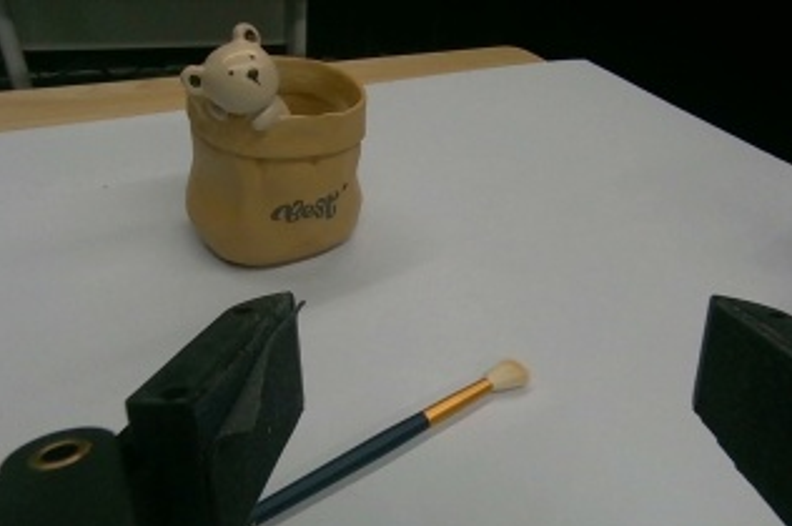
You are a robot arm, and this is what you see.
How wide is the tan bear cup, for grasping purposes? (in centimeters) 7.2 centimetres.
